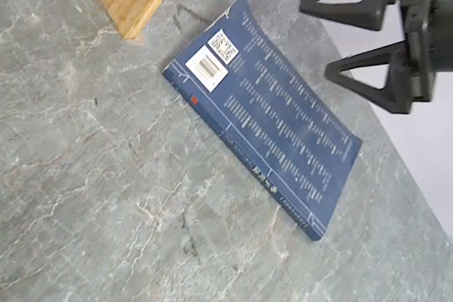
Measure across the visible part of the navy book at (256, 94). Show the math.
True span: about 18.4 cm
Edges: (201, 33), (342, 189)
Apparent span = sqrt((342 - 201)^2 + (189 - 33)^2) = 210 px
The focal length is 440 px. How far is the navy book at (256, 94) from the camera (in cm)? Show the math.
Depth = focal length * true span / apparent span = 440 * 18.4 / 210 = 38.6 cm
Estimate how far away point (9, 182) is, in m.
0.241
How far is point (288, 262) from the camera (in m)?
0.342
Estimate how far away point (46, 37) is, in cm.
29.7
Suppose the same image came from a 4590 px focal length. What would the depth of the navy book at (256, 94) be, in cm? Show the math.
Depth = focal length * true span / apparent span = 4590 * 18.4 / 210 = 402.2 cm
